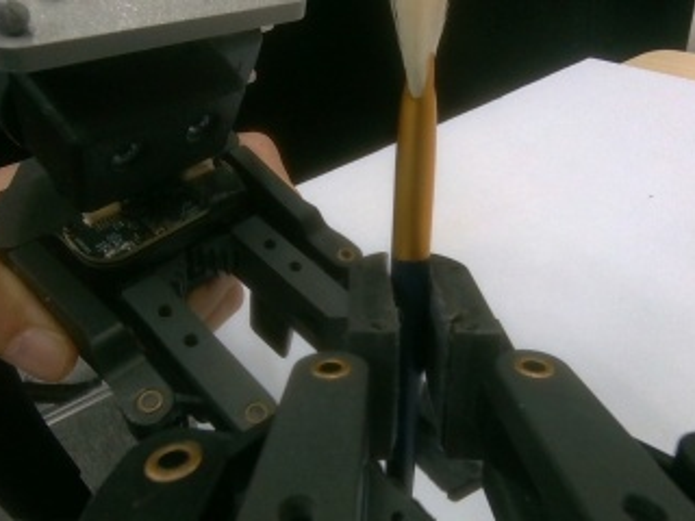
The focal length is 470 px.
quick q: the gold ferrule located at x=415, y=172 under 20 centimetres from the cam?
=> Yes.
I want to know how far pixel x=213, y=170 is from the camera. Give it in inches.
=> 5.7 inches.
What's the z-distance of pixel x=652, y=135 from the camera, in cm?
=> 37.3 centimetres.
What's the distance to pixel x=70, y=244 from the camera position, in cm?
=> 11.6 centimetres.
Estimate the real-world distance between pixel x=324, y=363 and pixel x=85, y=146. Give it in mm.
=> 74 millimetres.
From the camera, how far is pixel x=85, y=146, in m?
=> 0.104 metres.
